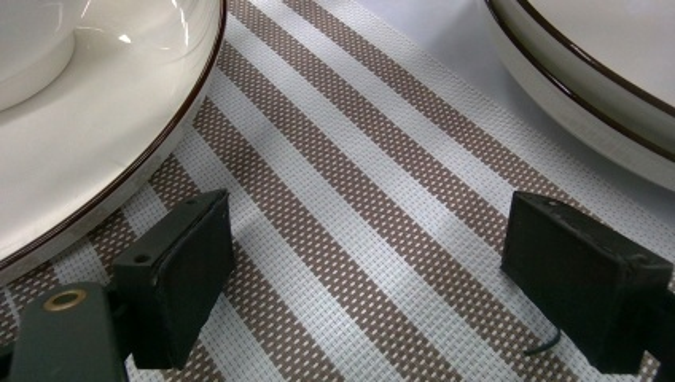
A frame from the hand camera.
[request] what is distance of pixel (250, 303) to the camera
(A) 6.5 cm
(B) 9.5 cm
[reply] B
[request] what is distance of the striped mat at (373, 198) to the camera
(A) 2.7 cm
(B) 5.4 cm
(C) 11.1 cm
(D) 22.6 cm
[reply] C
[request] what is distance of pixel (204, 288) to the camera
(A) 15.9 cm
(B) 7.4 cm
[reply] B
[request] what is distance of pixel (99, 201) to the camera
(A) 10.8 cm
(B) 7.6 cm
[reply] B
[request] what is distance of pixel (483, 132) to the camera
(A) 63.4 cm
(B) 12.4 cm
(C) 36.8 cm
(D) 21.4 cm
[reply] B
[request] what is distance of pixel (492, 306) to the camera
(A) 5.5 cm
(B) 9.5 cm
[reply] B
